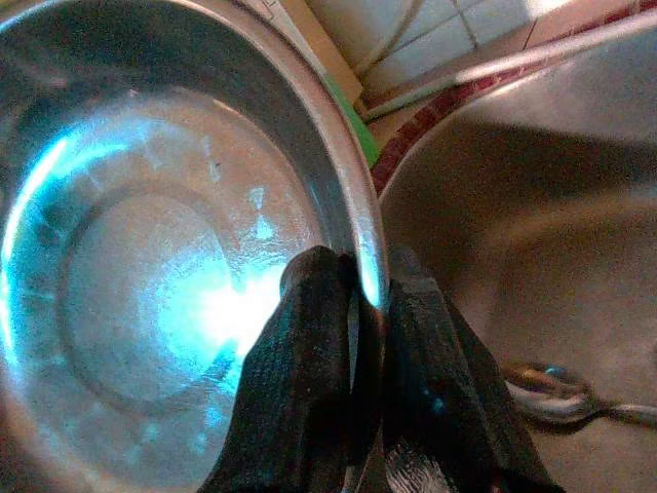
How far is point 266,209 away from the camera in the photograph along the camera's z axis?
0.122 m

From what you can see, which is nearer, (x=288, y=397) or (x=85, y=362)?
(x=288, y=397)

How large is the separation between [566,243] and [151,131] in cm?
33.8

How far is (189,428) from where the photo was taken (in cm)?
12.7

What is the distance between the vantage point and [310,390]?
0.058m

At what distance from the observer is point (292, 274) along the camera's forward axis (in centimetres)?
7.8

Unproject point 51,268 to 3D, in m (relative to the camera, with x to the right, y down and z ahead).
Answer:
(-0.101, 0.010, 0.150)

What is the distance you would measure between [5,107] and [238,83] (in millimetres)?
87

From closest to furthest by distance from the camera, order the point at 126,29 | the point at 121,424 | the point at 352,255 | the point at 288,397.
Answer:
the point at 288,397, the point at 352,255, the point at 126,29, the point at 121,424

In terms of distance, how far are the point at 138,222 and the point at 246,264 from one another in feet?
0.149

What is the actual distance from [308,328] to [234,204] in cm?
7.0

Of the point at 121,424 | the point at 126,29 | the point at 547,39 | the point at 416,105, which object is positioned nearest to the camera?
the point at 126,29

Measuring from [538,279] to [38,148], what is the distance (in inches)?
13.80

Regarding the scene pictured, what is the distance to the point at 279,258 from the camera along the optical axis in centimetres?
11.9

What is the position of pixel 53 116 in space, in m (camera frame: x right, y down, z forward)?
(-0.094, -0.043, 0.141)

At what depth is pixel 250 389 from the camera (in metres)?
0.061

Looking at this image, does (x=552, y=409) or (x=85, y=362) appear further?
(x=552, y=409)

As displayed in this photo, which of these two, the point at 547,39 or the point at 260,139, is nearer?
the point at 260,139

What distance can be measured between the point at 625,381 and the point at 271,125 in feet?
0.917

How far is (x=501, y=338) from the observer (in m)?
0.329

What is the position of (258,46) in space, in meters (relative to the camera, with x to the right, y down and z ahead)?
(-0.015, -0.041, 0.086)

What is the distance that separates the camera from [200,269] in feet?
0.420

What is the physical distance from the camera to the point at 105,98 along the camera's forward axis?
13.7 cm
